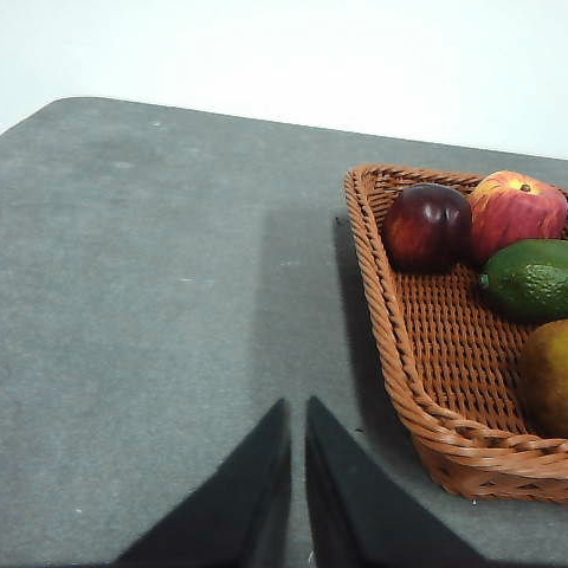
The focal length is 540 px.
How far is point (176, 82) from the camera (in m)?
0.677
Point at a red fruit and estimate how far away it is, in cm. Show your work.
Position in the image: (518, 211)
Opposite edges: (471, 222), (561, 194)
Span in pixels = sqrt((561 - 471)^2 + (222 - 194)^2) = 94 px
Physical span: about 6.5 cm
Depth = focal length * physical span / span in pixels = 540 * 6.5 / 94 = 37.3 cm
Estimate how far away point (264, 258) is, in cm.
40.6
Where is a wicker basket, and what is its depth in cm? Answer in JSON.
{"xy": [450, 445], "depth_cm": 20.1}
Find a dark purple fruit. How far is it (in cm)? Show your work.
Position in the image: (427, 228)
Opposite edges: (427, 184), (427, 273)
Span in pixels = 273 - 184 = 89 px
Physical span: about 6.4 cm
Depth = focal length * physical span / span in pixels = 540 * 6.4 / 89 = 38.8 cm
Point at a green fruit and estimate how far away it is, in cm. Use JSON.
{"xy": [546, 278], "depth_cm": 33.3}
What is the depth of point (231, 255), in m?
0.403
